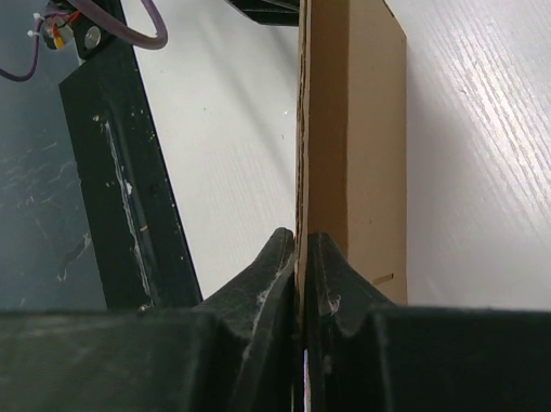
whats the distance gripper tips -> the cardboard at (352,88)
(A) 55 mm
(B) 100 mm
B
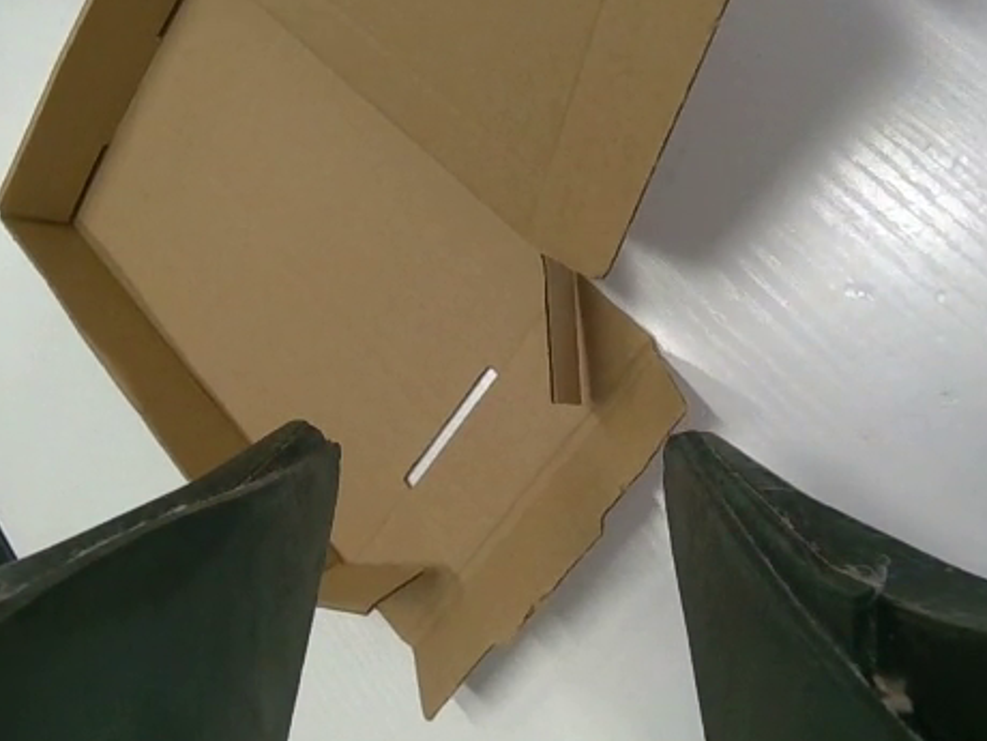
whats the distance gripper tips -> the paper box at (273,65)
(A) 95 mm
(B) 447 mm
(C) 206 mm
C
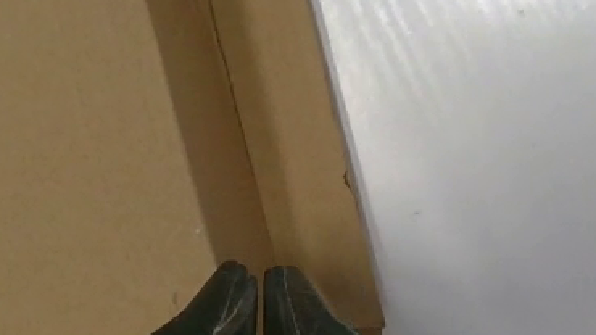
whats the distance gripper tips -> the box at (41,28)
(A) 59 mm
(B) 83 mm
B
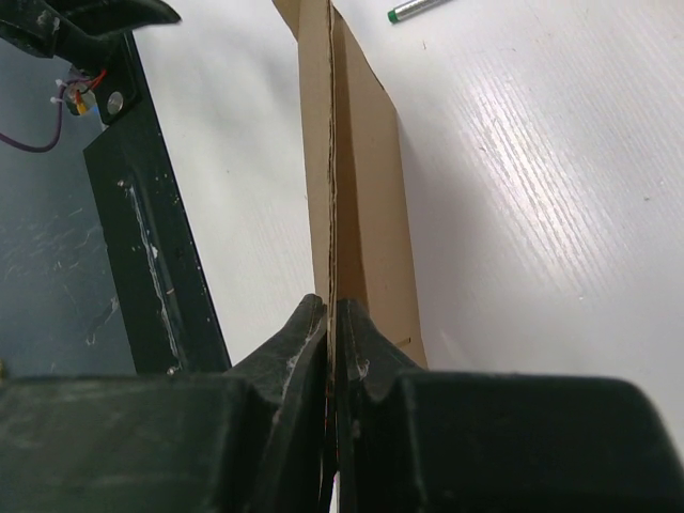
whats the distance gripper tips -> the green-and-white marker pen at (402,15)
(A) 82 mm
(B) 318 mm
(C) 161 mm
B
